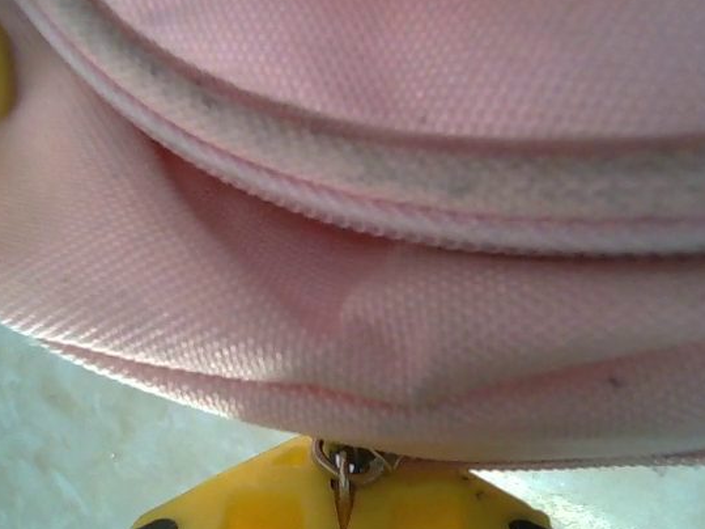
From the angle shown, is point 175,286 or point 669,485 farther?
point 669,485

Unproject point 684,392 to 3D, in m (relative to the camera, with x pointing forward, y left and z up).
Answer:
(0.050, -0.033, -0.013)

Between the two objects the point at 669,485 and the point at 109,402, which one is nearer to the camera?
the point at 669,485

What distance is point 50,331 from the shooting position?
55 mm

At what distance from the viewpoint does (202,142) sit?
5.4 centimetres

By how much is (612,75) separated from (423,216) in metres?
0.021

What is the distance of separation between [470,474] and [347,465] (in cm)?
1.8

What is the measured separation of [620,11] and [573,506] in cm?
15.9

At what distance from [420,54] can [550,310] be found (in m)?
0.028

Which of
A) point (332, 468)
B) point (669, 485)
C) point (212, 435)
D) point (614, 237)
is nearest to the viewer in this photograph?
point (614, 237)

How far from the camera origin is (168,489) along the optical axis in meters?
0.224

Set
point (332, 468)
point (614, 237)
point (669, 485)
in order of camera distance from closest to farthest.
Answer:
1. point (614, 237)
2. point (332, 468)
3. point (669, 485)

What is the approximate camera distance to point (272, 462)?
78 mm

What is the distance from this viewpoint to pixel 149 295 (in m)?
0.054

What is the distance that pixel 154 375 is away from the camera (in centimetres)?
5.7

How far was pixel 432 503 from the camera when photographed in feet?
0.227

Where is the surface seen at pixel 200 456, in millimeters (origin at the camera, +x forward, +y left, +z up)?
(216, 64, -81)

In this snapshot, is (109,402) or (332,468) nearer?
(332,468)

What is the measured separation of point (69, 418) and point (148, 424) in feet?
0.163

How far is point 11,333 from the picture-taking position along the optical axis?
0.835ft

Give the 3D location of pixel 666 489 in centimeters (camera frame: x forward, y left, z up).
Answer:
(15.2, -9.3, -6.6)

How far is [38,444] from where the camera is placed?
254 millimetres
